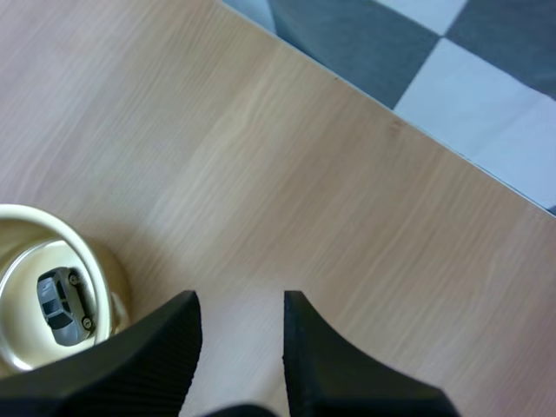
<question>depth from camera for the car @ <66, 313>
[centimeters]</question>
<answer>26.7</answer>
